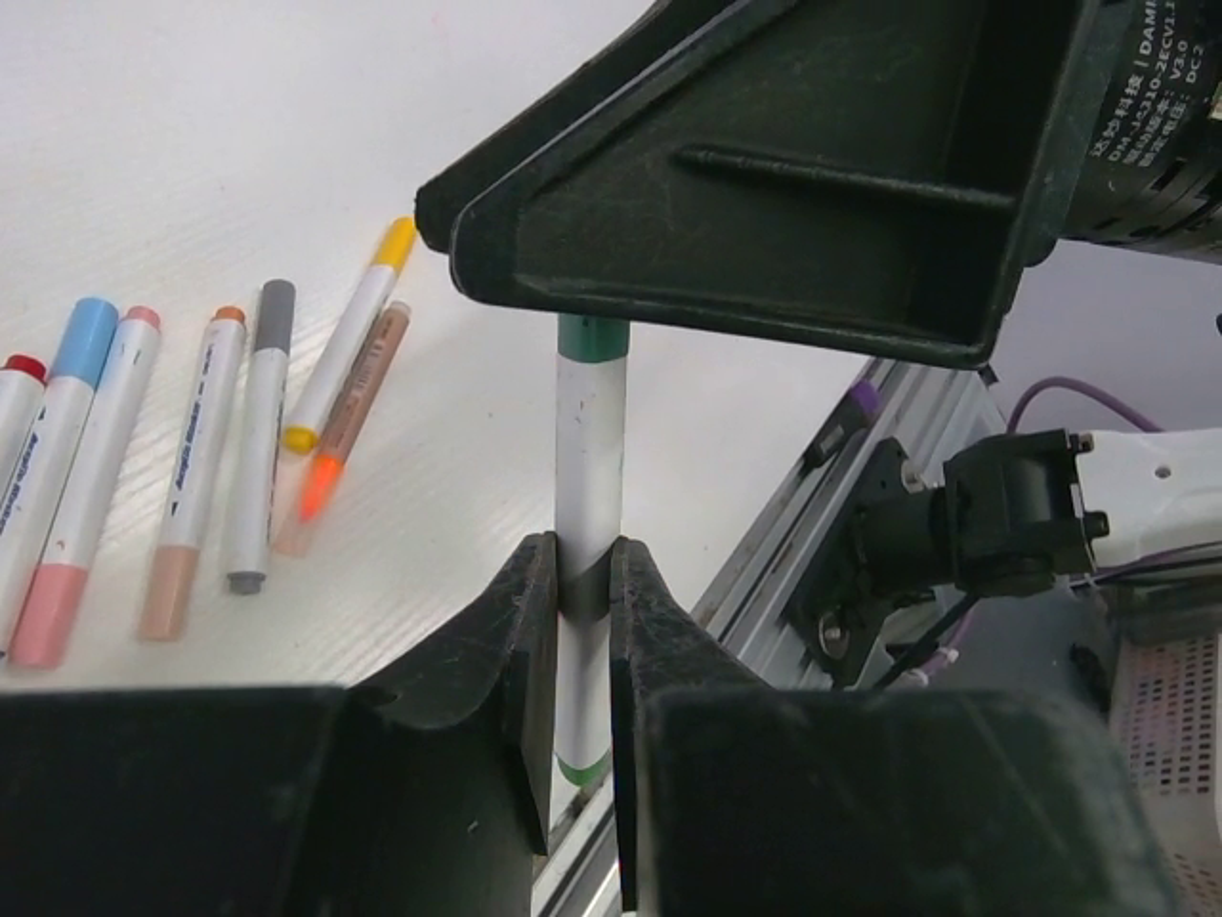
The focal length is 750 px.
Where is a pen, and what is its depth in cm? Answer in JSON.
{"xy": [184, 520], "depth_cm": 25.1}
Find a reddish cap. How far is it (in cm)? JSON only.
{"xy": [20, 362], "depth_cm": 23.4}
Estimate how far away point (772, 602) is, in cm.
44.1
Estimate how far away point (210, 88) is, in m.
0.301
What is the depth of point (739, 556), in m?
0.439
